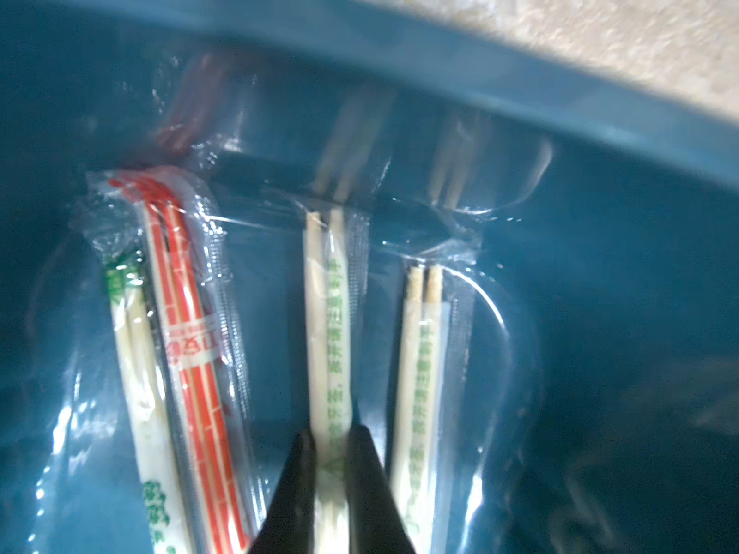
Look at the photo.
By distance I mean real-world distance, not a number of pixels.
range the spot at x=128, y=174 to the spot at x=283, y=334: 2.2 inches.
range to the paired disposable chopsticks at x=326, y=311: 3.4 inches.
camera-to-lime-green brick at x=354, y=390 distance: Not in the image.
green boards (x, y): No green boards in this image.
